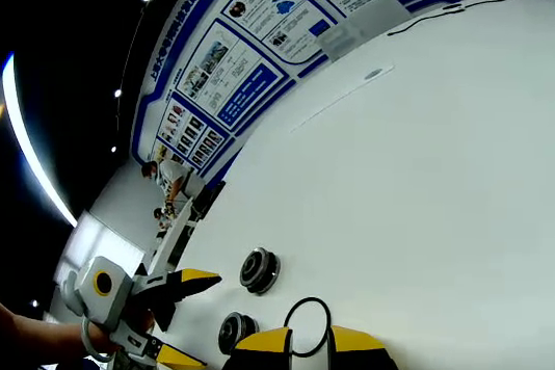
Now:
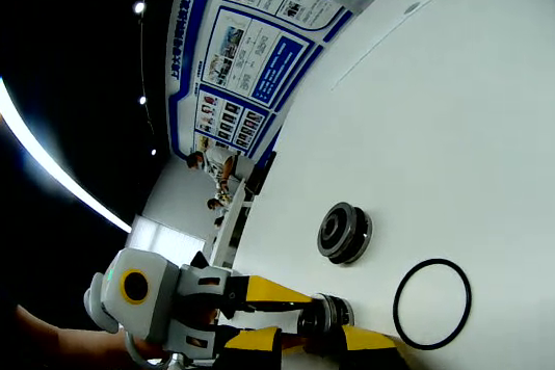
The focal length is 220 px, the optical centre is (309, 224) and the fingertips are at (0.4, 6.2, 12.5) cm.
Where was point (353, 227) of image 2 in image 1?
[265, 267]
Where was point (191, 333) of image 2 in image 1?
[132, 334]
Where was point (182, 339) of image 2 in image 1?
[125, 336]
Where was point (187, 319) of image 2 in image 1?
[132, 322]
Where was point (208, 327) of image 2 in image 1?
[143, 334]
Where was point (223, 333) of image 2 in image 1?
[153, 341]
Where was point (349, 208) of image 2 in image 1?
[264, 252]
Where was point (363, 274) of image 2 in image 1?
[267, 303]
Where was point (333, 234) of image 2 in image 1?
[250, 270]
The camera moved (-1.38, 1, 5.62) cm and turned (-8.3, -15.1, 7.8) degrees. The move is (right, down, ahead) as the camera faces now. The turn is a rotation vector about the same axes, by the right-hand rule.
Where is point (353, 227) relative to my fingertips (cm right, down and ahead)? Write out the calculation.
Match in image 1: (265, 267)
Lens distortion: too large to triangulate
Depth ≈ 14.1 cm
Right of the camera = (x - centre x) × depth / focal length = (353 - 309) × 14.1 / 220 = 2.8 cm
Down from the camera = (y - centre y) × depth / focal length = (227 - 224) × 14.1 / 220 = 0.2 cm
From the fingertips = (right, down, depth) - fingertips = (2.8, 0.2, 14.1) - (0.4, 6.2, 12.5) = (2.4, -6.0, 1.6) cm
Would the fingertips close on that exact spot? no
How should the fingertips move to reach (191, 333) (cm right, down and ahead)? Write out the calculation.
Match in image 1: (132, 334)
Lens distortion: too large to triangulate
Depth ≈ 13.9 cm
Right of the camera ≈ -9.2 cm
Down from the camera ≈ 8.5 cm
From the fingertips = (right, down, depth) - fingertips = (-9.2, 8.5, 13.9) - (0.4, 6.2, 12.5) = (-9.6, 2.3, 1.4) cm
Would the fingertips close on that exact spot? no
